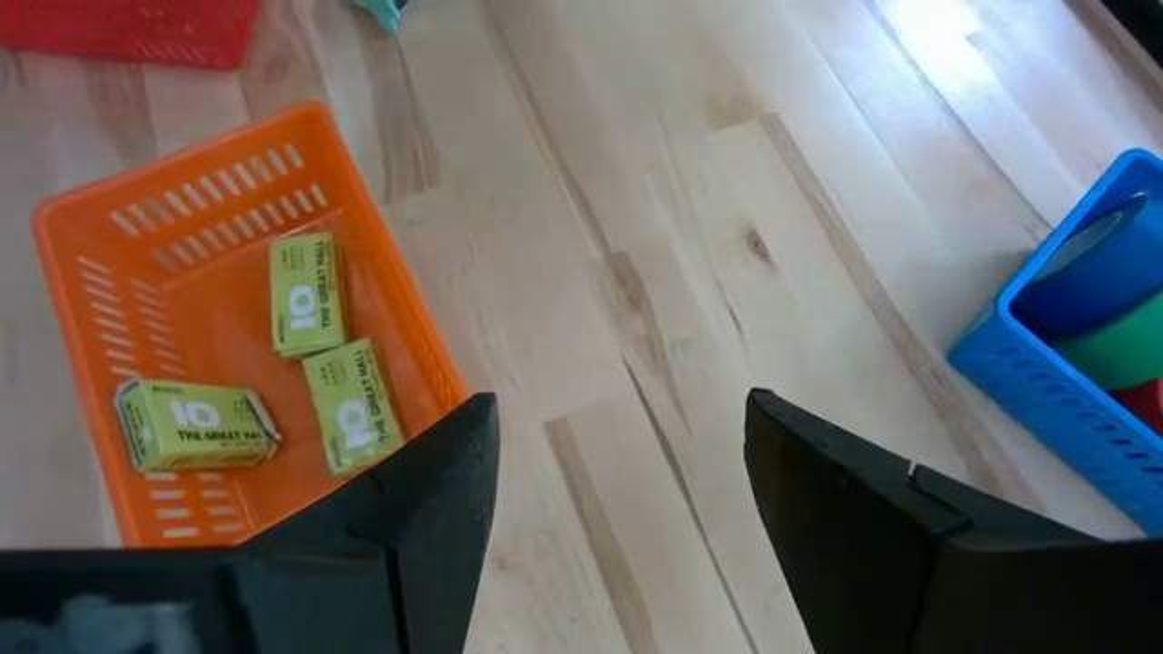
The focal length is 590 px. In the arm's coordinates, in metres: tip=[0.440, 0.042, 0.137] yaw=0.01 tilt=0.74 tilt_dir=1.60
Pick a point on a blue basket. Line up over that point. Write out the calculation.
Blue basket: pixel (1083, 426)
Where the gripper would land: (611, 500)
Error right in the picture ≈ 0.185 m
Error up in the picture ≈ 0.025 m
Picture right, in the arm's axes = (cos(yaw), sin(yaw)) = (cos(0.01), sin(0.01)) = (1.000, 0.010)
Picture up, in the arm's axes = (-sin(yaw), cos(yaw)) = (-0.010, 1.000)
Move = error right · picture right + error up · picture up = 0.185 · (1.000, 0.010) + 0.025 · (-0.010, 1.000) = (0.185, 0.027) m
New position = tip + move = (0.440, 0.042) + (0.185, 0.027) = (0.625, 0.069) m
Distance to move = √(0.185² + 0.027²) = 0.187 m
Lined up before the move (within 0.02 m)? 0.187 ≥ 0.02, so no
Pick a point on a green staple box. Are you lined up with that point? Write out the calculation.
Green staple box: pixel (304, 257)
Where the gripper would land: (611, 500)
Error right in the picture ≈ -0.134 m
Error up in the picture ≈ 0.101 m
Picture right, in the arm's axes = (cos(yaw), sin(yaw)) = (cos(0.01), sin(0.01)) = (1.000, 0.010)
Picture up, in the arm's axes = (-sin(yaw), cos(yaw)) = (-0.010, 1.000)
Move = error right · picture right + error up · picture up = -0.134 · (1.000, 0.010) + 0.101 · (-0.010, 1.000) = (-0.135, 0.100) m
New position = tip + move = (0.440, 0.042) + (-0.135, 0.100) = (0.305, 0.142) m
Distance to move = √((-0.135)² + 0.100²) = 0.168 m
Lined up (within 0.02 m)? 0.168 ≥ 0.02, so no
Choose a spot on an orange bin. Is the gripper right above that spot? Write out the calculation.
Orange bin: pixel (155, 237)
Where the gripper would land: (611, 500)
Error right in the picture ≈ -0.193 m
Error up in the picture ≈ 0.104 m
Picture right, in the arm's axes = (cos(yaw), sin(yaw)) = (cos(0.01), sin(0.01)) = (1.000, 0.010)
Picture up, in the arm's axes = (-sin(yaw), cos(yaw)) = (-0.010, 1.000)
Move = error right · picture right + error up · picture up = -0.193 · (1.000, 0.010) + 0.104 · (-0.010, 1.000) = (-0.194, 0.102) m
New position = tip + move = (0.440, 0.042) + (-0.194, 0.102) = (0.246, 0.144) m
Distance to move = √((-0.194)² + 0.102²) = 0.219 m
Lined up (within 0.02 m)? 0.219 ≥ 0.02, so no
